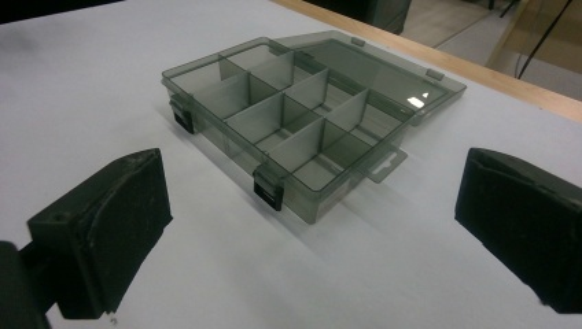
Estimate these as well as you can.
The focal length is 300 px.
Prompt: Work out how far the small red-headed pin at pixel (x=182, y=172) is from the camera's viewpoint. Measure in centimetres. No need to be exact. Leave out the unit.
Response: not in view

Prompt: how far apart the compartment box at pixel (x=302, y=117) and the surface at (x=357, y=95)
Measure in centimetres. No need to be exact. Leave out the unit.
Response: 5

